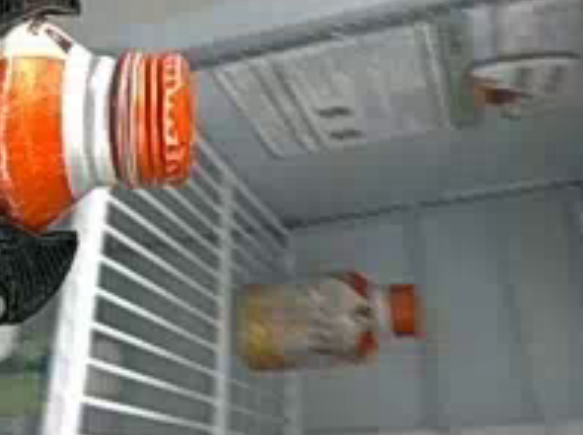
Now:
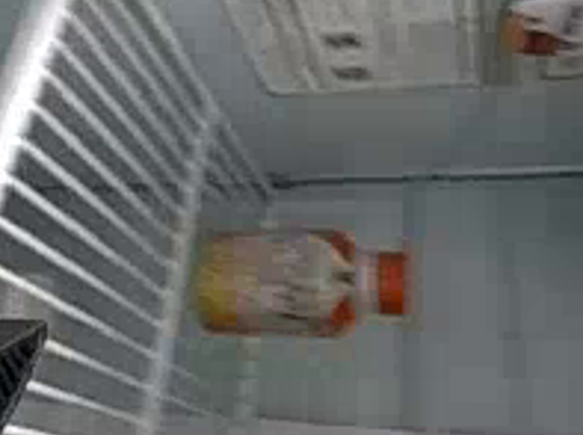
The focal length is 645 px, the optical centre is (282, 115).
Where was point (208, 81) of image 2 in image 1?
[224, 155]
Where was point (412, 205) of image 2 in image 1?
[412, 229]
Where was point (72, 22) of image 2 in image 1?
hidden
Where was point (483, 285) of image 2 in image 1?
[484, 293]
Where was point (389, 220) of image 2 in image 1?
[393, 244]
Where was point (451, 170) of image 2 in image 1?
[442, 196]
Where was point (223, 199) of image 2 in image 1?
[248, 249]
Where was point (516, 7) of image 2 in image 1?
[476, 72]
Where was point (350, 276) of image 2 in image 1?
[368, 311]
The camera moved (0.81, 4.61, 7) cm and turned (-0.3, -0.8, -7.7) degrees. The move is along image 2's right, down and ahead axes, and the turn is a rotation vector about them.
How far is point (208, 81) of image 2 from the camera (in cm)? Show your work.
Match in image 1: (224, 155)
Lens distortion: small
Without the rotation = (224, 155) rotated by (0.3, 0.8, 7.7) degrees = (228, 144)
Disparity in y = 144 - 81 = 63 px
Pixels from centre = 144 - 115 = 29 px
Depth = (focal length * move down - pixels from centre * move ahead) / disparity = (645 * 4.61 - 29 * 7) / 63 = (2973.45 - 203) / 63 = 2770.45 / 63 = 44.0 cm
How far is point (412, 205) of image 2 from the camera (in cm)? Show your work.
Match in image 1: (412, 229)
Lens distortion: small
Without the rotation = (412, 229) rotated by (0.3, 0.8, 7.7) degrees = (405, 243)
Disparity in y = 243 - 205 = 38 px
Pixels from centre = 243 - 115 = 128 px
Depth = (focal length * move down - pixels from centre * move ahead) / disparity = (645 * 4.61 - 128 * 7) / 38 = (2973.45 - 896) / 38 = 2077.45 / 38 = 54.7 cm
